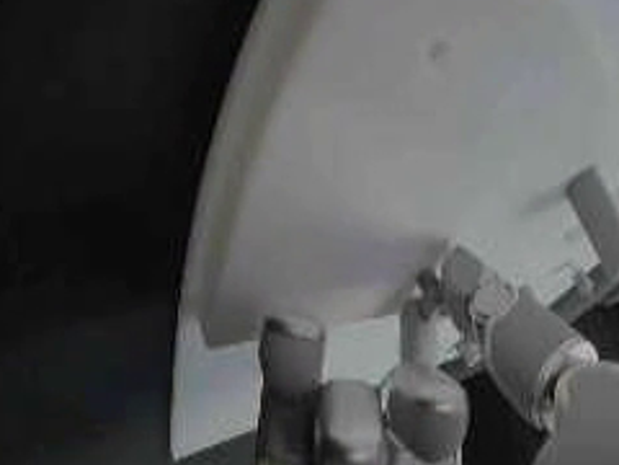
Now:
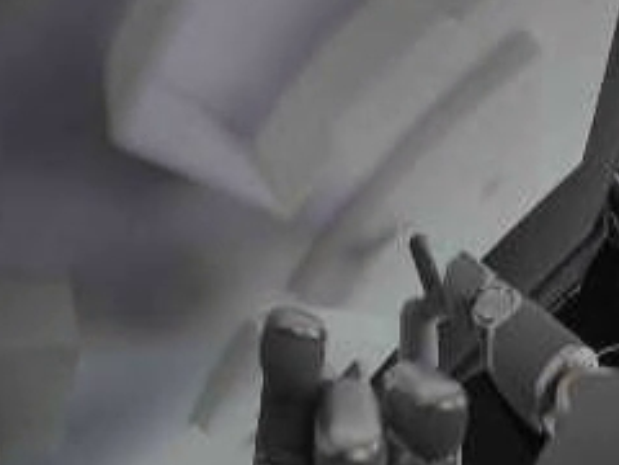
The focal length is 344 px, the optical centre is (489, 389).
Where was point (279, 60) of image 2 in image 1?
out of view
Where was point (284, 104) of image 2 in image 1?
out of view
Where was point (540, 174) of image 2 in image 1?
out of view
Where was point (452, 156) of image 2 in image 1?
out of view
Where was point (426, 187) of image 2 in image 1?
out of view
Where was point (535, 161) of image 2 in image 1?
out of view
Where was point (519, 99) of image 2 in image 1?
out of view
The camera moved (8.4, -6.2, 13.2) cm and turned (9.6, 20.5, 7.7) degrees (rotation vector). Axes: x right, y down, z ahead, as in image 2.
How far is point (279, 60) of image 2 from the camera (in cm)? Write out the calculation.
In image 1: out of view, so can't triangulate
Depth by eye: about 5.0 cm
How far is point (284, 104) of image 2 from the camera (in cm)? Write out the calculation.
In image 1: out of view, so can't triangulate
Depth by eye: about 5.9 cm
